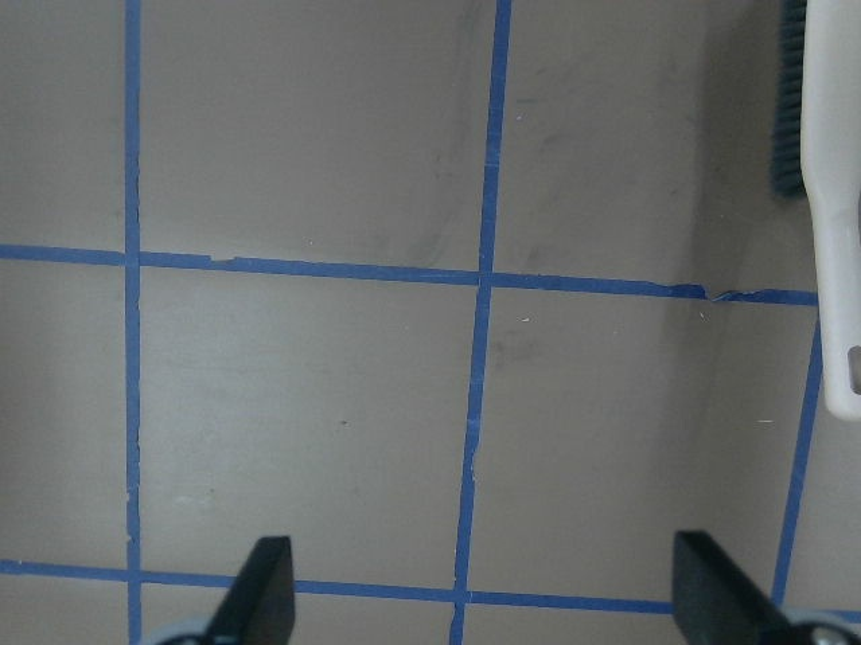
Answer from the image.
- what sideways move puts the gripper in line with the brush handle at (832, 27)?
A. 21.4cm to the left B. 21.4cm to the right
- B
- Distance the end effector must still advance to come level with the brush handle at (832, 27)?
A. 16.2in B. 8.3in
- B
